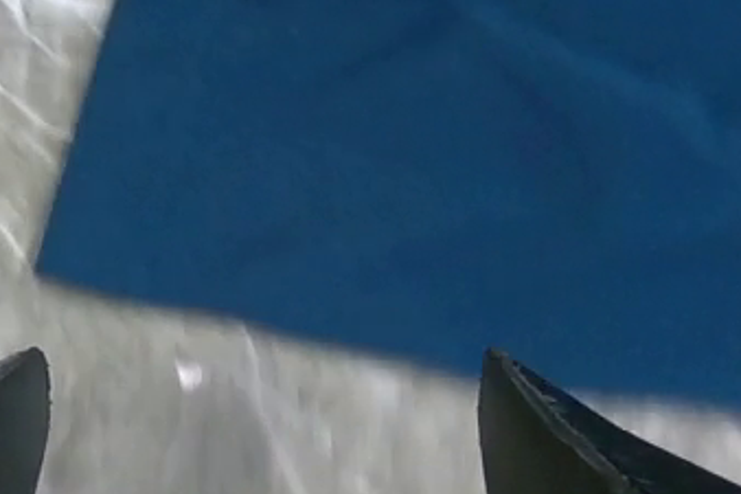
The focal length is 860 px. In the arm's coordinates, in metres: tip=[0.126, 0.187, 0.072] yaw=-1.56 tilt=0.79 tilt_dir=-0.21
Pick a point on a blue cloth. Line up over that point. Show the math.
Blue cloth: at (557, 53)
Going straight down, the gripper lands at: (212, 312)
Offset right in the image ≈ 0.092 m
Offset up in the image ≈ 0.066 m
Image right, in the arm's axes = (cos(yaw), sin(yaw)) = (cos(-1.56), sin(-1.56)) = (0.011, -1.000)
Image up, in the arm's axes = (-sin(yaw), cos(yaw)) = (1.000, 0.011)
Move = offset right × image right + offset up × image up = 0.092 × (0.011, -1.000) + 0.066 × (1.000, 0.011) = (0.067, -0.091) m
Target = tip + move = (0.126, 0.187) + (0.067, -0.091) = (0.193, 0.096) m
Distance to move = √(0.067² + (-0.091)²) = 0.113 m
Already lined up (within 0.02 m)? 0.113 ≥ 0.02, so no
